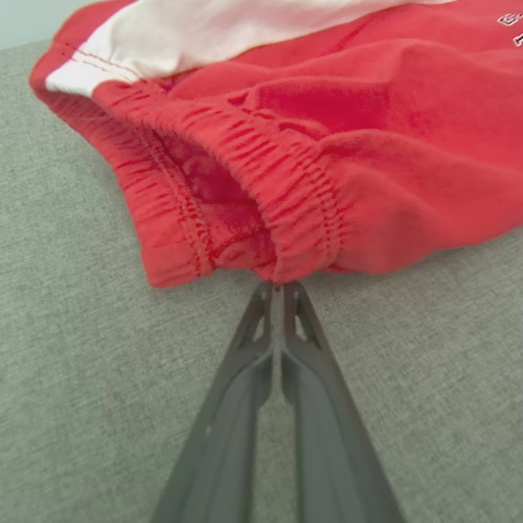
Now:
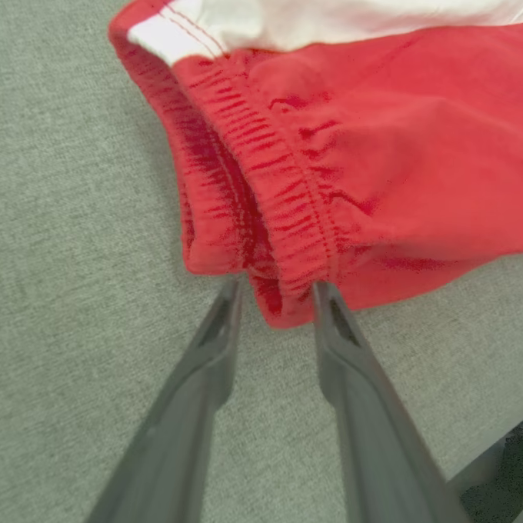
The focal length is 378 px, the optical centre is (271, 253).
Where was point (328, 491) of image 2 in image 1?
out of view
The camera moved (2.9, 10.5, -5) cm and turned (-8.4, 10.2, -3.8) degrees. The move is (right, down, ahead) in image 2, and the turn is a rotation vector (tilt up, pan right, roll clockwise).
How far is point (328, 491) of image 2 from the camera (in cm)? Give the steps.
Match in image 1: out of view, so can't triangulate
Depth by eye ≈ 12.9 cm
